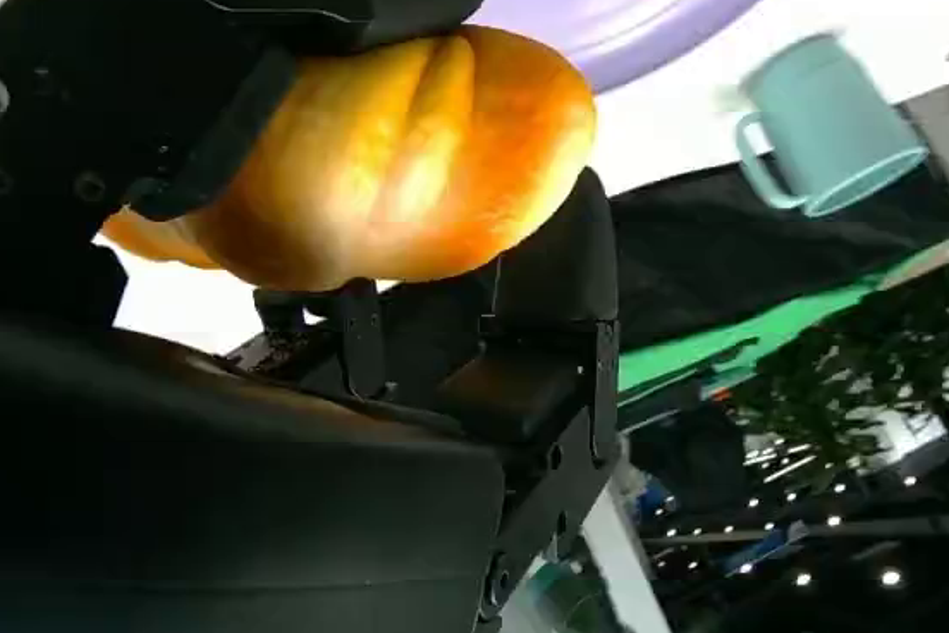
lens-to-teal mug at (838, 140) distance: 40.3 cm
gripper opening for the teal mug at (838, 140): 9.2 cm
